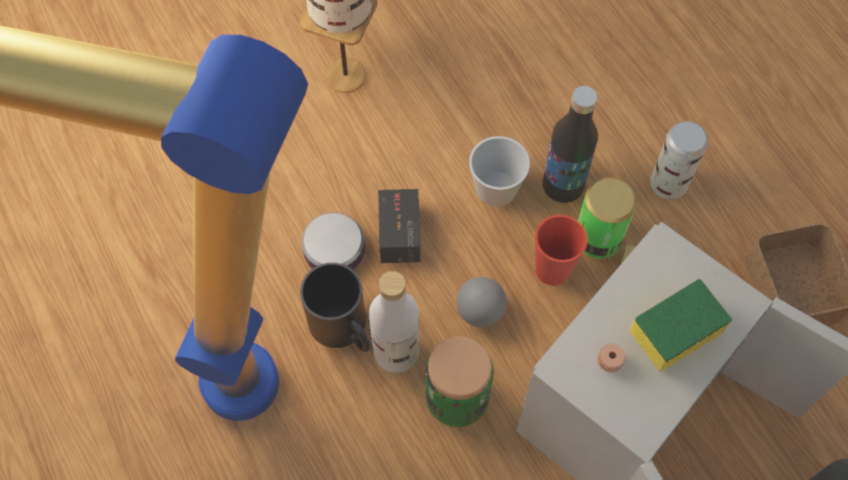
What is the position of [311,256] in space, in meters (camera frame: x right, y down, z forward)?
(-0.151, 0.022, 1.506)

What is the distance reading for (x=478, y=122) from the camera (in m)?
1.635

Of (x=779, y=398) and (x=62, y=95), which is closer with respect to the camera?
(x=62, y=95)

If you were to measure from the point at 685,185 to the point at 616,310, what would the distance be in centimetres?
35.6

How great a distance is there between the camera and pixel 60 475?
141.6 cm

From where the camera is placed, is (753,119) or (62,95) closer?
(62,95)

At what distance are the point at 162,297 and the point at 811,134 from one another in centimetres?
94.9

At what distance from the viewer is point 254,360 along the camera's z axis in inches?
54.63

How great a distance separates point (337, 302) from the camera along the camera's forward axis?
59.49 inches

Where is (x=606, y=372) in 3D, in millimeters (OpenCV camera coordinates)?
(199, 145, 1227)

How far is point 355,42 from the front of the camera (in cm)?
150.2

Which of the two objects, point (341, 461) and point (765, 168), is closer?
point (341, 461)

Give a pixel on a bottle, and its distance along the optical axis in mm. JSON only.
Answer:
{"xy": [394, 325], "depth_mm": 1334}

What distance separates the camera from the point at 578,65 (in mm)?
1677

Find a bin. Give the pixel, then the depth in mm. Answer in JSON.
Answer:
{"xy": [802, 271], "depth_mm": 1532}

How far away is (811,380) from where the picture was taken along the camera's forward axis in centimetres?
134.3

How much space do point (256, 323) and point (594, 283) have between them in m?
0.481

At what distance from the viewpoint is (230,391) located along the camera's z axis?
1.397 m

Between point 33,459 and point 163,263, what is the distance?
305 millimetres
